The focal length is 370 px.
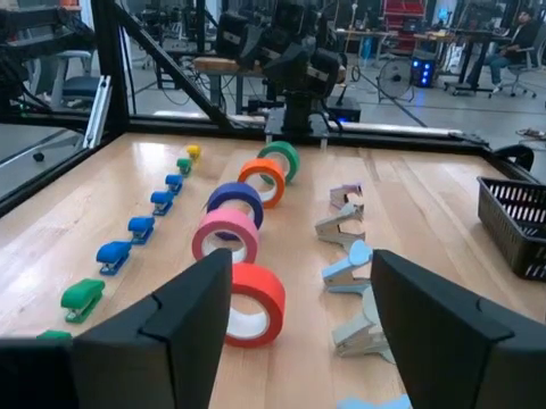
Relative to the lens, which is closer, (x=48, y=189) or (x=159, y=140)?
(x=48, y=189)

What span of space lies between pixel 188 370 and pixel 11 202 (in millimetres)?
494

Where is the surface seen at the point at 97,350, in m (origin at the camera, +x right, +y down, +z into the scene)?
(-0.019, 0.016, 0.039)

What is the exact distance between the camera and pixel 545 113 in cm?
427.4

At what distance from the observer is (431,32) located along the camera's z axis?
412.8 cm

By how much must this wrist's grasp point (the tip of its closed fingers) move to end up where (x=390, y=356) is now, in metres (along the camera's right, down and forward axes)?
(0.078, 0.095, 0.166)

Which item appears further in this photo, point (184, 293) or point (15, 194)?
point (15, 194)

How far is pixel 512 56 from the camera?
14.122ft

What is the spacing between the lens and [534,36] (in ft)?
13.840

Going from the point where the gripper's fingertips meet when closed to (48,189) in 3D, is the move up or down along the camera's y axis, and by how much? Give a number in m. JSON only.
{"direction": "up", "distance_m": 0.039}

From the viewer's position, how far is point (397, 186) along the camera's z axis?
0.566 m

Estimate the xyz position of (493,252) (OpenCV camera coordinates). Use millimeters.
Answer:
(249, 55, 416)

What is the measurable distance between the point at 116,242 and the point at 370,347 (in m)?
0.251

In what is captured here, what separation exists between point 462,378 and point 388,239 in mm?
379

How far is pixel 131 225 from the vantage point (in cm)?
38.5

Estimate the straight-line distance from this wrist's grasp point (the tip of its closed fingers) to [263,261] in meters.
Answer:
0.273

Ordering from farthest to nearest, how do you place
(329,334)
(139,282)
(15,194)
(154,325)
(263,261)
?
1. (15,194)
2. (263,261)
3. (139,282)
4. (329,334)
5. (154,325)

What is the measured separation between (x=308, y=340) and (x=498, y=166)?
55.4 centimetres

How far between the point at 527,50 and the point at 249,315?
5292mm

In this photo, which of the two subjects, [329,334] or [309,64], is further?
[309,64]

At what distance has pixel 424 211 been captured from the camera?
19.57 inches

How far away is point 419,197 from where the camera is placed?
0.537 metres

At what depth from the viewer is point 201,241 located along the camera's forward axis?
0.335 m

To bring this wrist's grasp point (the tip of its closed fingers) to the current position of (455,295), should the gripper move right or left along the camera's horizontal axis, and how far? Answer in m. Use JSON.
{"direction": "right", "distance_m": 0.028}

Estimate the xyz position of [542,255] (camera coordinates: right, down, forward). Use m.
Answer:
(0.260, 0.049, 0.355)

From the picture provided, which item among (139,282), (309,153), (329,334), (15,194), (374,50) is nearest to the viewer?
(329,334)

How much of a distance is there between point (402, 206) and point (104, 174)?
0.437m
